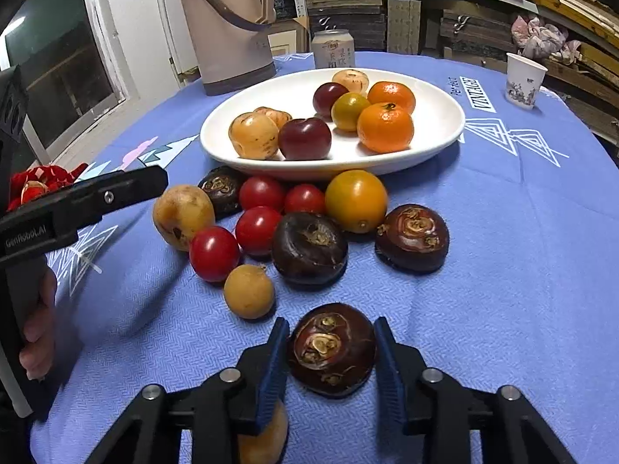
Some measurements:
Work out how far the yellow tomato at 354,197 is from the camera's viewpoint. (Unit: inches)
6 in
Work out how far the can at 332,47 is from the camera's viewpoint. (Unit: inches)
12 in
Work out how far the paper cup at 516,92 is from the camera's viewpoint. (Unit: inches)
11 in
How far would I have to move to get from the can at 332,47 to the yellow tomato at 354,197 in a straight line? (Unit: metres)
0.32 m
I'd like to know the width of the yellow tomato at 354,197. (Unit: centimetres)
4 cm
